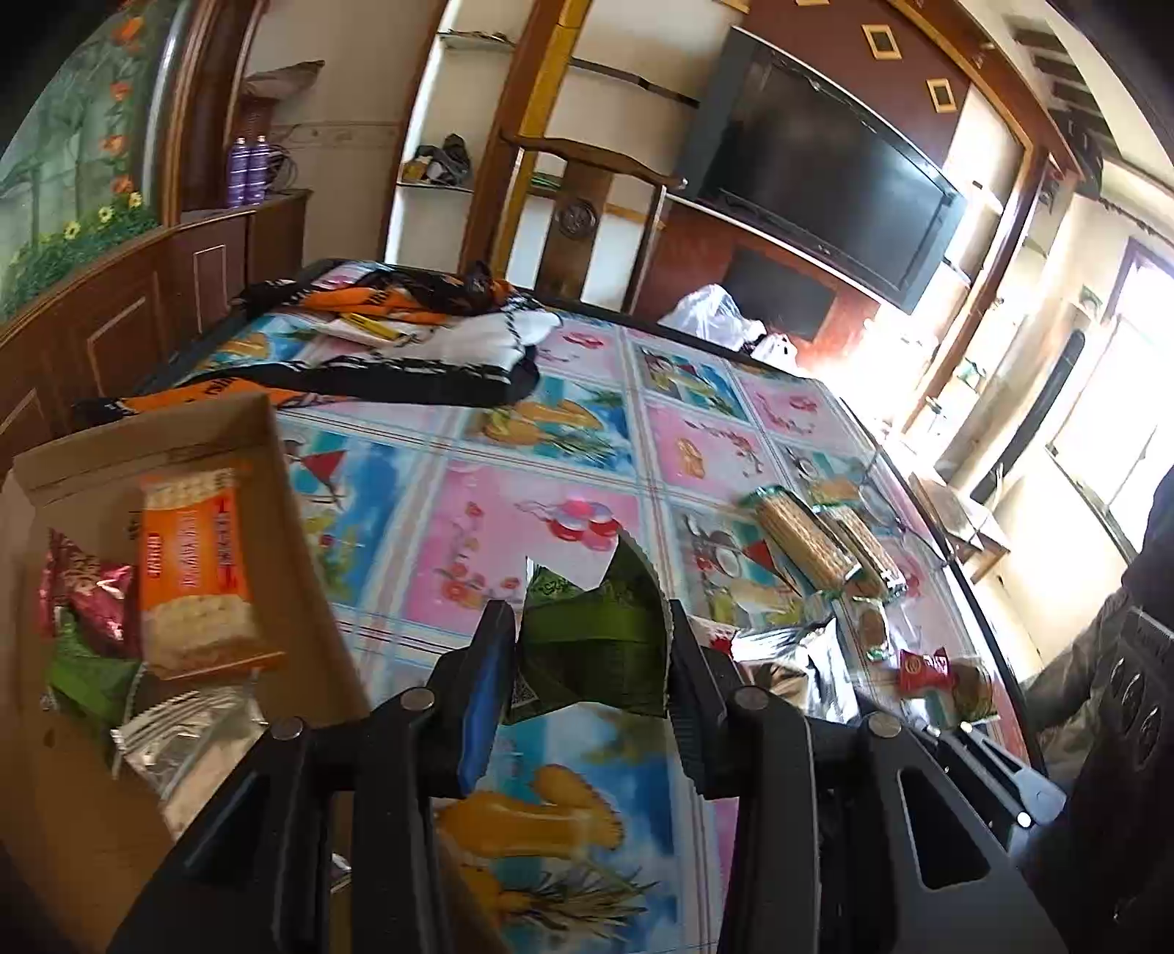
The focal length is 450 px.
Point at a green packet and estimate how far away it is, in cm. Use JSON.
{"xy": [597, 638], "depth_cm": 10.1}
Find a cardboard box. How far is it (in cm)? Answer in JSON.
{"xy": [220, 427], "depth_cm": 19.8}
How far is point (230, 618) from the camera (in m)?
0.134
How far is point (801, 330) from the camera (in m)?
1.645
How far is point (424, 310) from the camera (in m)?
0.404
